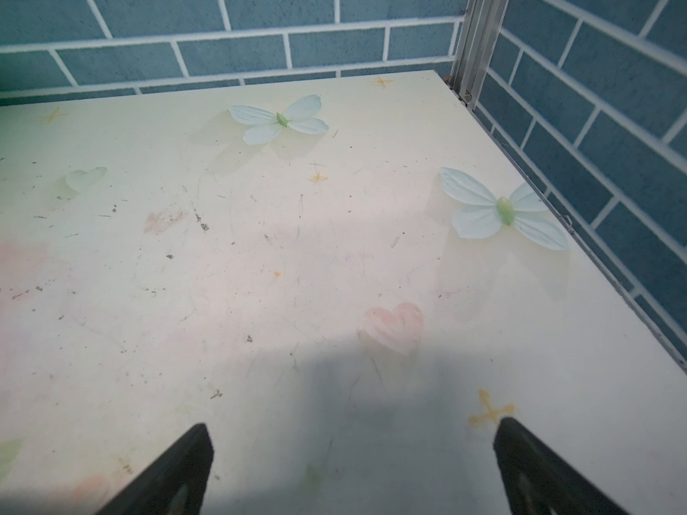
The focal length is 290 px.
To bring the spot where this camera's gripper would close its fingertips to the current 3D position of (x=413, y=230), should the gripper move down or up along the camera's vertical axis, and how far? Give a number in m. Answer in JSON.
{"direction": "up", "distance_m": 0.073}

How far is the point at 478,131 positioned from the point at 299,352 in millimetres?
287

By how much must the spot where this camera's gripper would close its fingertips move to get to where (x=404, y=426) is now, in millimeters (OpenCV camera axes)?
(30, 26, 50)

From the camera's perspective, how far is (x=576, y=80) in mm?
269

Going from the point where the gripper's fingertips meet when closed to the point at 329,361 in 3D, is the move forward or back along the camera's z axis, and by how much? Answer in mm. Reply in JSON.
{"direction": "forward", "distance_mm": 70}

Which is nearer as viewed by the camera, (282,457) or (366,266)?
(282,457)

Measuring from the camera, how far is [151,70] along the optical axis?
34.6 centimetres

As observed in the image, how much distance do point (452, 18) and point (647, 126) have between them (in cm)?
23.3

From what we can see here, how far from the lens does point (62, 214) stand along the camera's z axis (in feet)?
0.767

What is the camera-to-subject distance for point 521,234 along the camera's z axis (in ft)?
0.736

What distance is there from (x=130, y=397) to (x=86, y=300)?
0.254 feet

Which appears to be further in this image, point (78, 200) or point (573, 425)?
point (78, 200)

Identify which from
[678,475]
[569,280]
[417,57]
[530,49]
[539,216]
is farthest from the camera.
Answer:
[417,57]

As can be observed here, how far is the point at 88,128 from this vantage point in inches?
12.37

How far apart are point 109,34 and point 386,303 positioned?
0.397 m

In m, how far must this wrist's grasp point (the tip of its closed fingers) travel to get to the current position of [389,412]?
0.062

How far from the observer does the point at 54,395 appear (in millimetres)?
153

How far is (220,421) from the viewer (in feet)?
0.475

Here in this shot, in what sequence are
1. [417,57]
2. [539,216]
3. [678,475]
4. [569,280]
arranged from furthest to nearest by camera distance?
1. [417,57]
2. [539,216]
3. [569,280]
4. [678,475]

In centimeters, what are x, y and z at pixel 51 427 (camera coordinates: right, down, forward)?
(-14.7, 8.0, 14.4)

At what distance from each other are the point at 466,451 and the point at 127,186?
310 mm

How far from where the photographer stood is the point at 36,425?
14.5 centimetres

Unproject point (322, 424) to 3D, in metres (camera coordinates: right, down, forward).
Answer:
(-0.010, 0.079, 0.144)

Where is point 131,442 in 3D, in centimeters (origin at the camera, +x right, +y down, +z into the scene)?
(-10.4, 8.4, 13.9)

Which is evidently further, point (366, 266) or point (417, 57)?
point (417, 57)

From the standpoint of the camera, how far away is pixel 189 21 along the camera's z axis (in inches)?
12.53

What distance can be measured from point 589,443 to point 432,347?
0.277 ft
